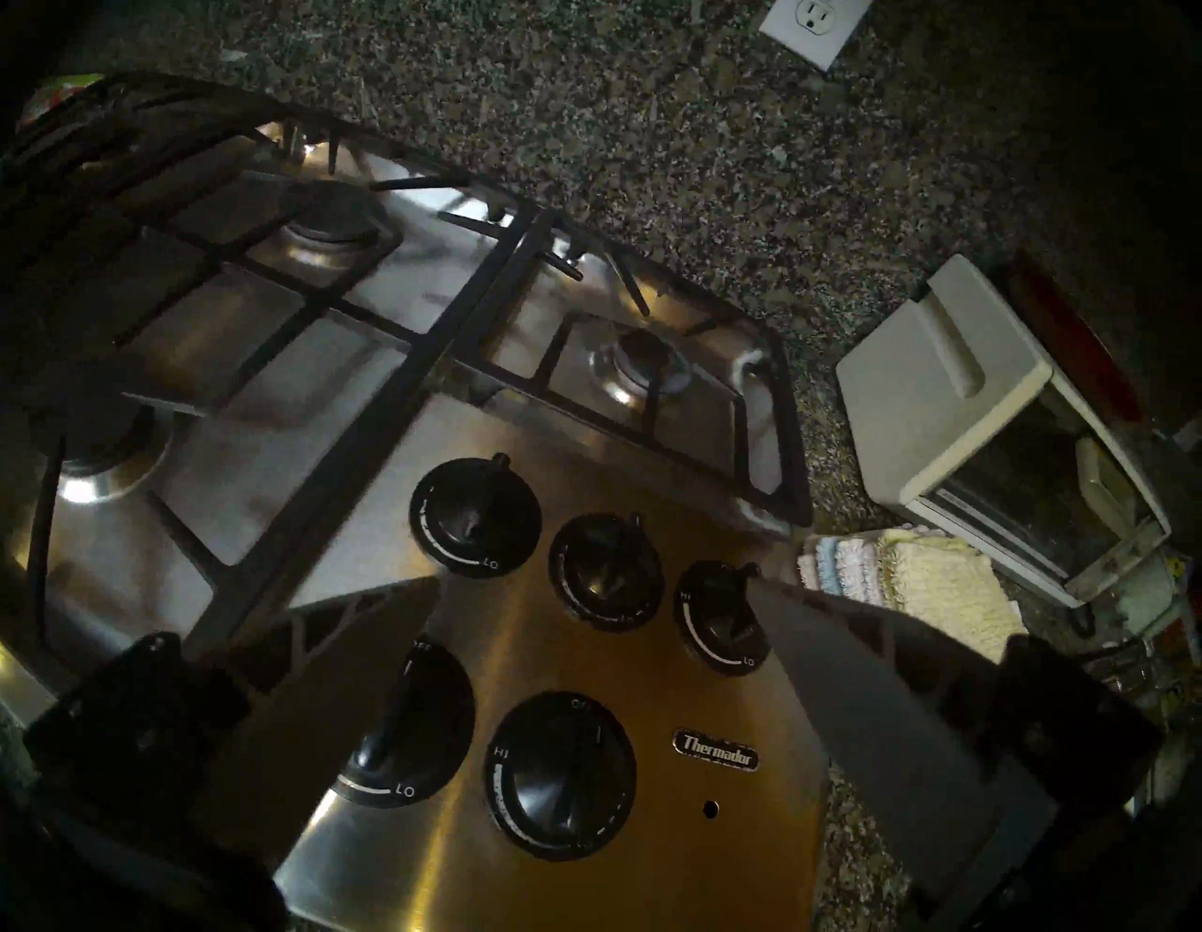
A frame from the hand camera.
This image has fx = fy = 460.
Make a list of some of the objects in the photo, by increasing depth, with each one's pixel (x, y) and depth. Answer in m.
1. folded cloth: [946, 584], 0.237 m
2. folded cloth: [874, 591], 0.246 m
3. stainless steel gas cooktop: [280, 364], 0.256 m
4. folded cloth: [850, 554], 0.263 m
5. folded cloth: [826, 560], 0.278 m
6. folded cloth: [807, 568], 0.298 m

